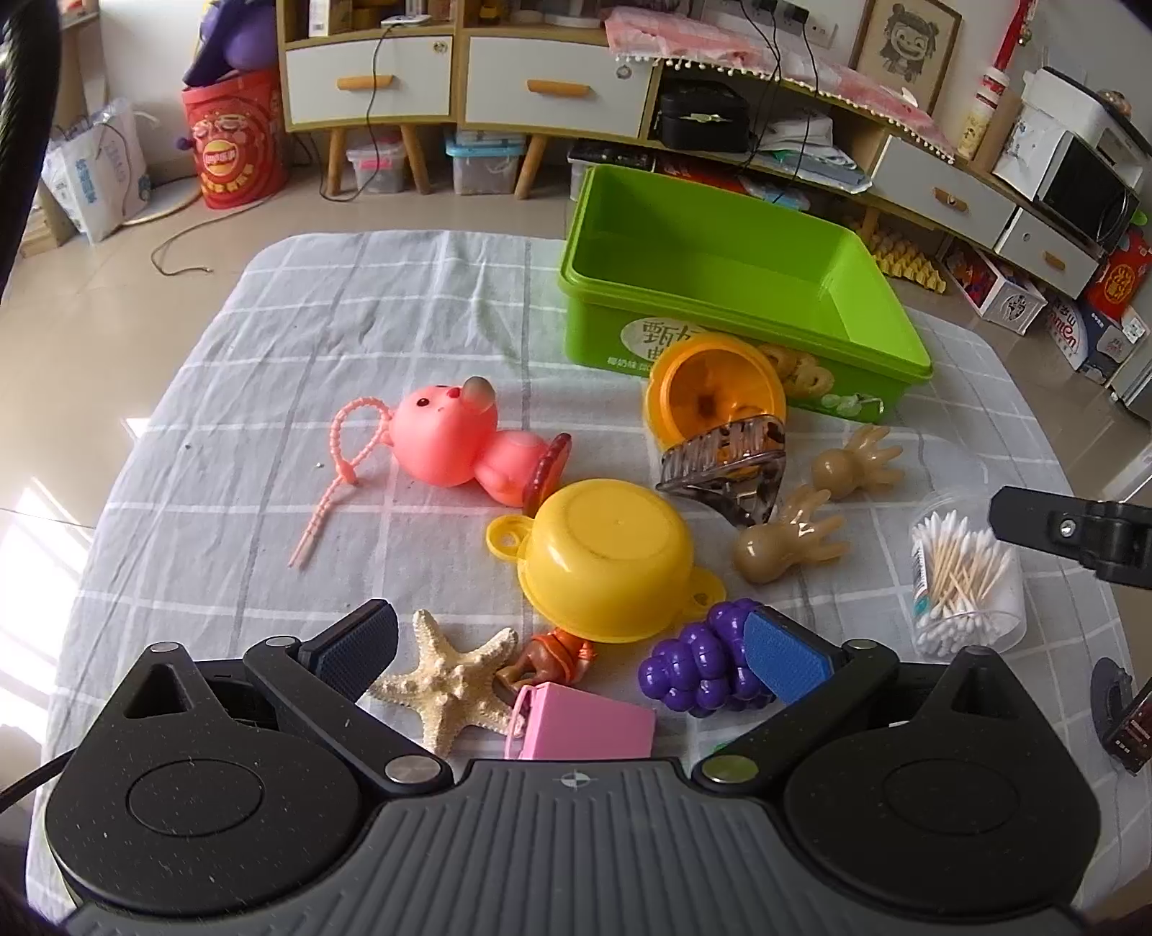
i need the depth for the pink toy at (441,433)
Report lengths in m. 0.239 m.
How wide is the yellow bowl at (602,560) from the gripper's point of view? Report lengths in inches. 2.9 in.
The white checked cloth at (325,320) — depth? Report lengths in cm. 33.7 cm.
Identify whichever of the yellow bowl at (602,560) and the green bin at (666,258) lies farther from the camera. The green bin.
